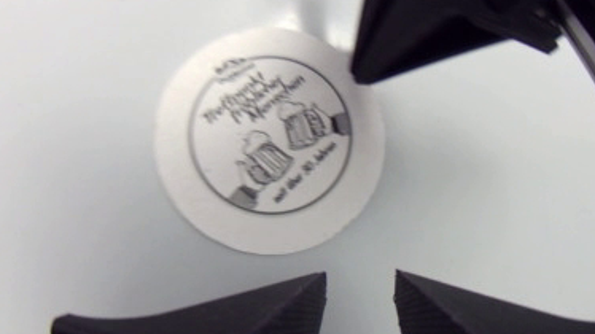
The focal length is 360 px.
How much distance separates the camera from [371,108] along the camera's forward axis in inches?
6.60

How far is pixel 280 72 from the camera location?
6.35 inches

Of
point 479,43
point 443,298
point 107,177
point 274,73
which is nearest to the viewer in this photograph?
point 443,298

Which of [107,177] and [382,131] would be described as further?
[382,131]

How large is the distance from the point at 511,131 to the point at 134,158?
0.201 m

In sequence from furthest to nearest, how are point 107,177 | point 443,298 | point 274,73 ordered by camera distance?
point 274,73 > point 107,177 > point 443,298

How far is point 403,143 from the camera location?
0.168 metres

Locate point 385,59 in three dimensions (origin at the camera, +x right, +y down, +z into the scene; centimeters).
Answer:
(3.1, -4.0, 12.6)

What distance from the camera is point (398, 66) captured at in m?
0.129

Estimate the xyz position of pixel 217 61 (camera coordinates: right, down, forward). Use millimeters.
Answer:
(-37, -47, 156)

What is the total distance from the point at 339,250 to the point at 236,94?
0.081 metres

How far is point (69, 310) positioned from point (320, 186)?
0.124m

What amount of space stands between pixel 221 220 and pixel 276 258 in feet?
0.088

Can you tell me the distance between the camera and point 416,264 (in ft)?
0.518

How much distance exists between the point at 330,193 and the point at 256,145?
0.123 ft

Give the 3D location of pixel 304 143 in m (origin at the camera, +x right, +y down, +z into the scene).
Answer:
(0.003, -0.010, 0.157)

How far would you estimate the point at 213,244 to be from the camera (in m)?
0.141

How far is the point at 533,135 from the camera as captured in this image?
19.2 cm

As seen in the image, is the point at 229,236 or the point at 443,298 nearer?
the point at 443,298

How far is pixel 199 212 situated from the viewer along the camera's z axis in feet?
0.466

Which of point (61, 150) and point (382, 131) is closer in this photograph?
point (61, 150)

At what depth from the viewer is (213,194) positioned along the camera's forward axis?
0.145 m
